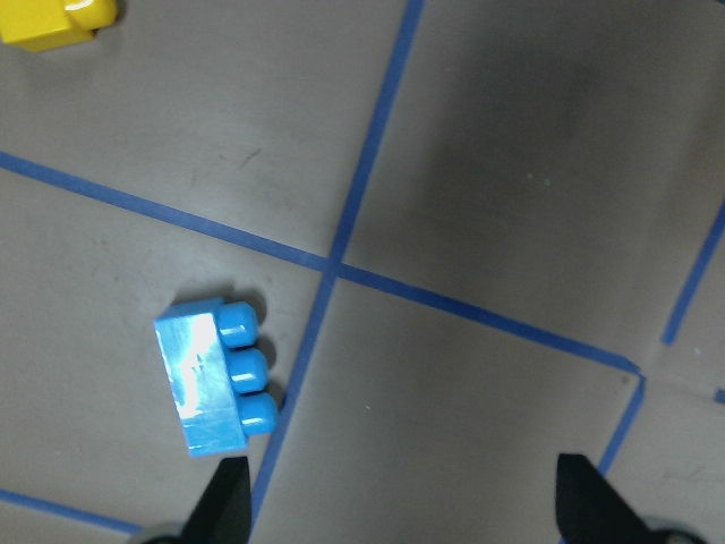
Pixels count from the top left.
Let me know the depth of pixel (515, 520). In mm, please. 360mm
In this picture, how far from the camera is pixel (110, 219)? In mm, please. 306mm
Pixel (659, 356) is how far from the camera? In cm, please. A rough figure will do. 34cm
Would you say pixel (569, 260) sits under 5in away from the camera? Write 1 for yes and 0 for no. 0
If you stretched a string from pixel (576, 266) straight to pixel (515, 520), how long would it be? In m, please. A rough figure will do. 0.18m
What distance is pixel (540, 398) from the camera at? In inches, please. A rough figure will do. 13in
